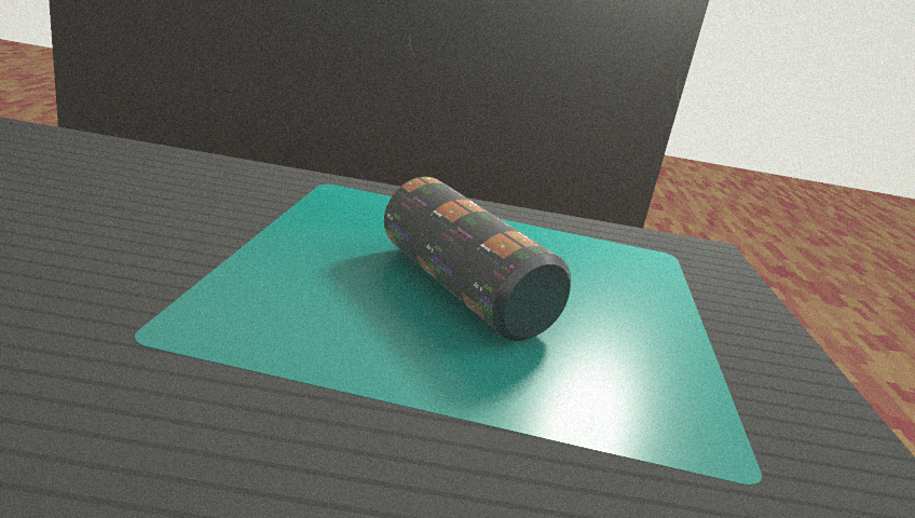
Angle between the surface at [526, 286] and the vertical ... 0 deg
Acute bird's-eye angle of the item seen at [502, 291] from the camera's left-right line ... 57 deg
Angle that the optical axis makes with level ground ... 23 deg
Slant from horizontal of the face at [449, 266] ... 88 deg
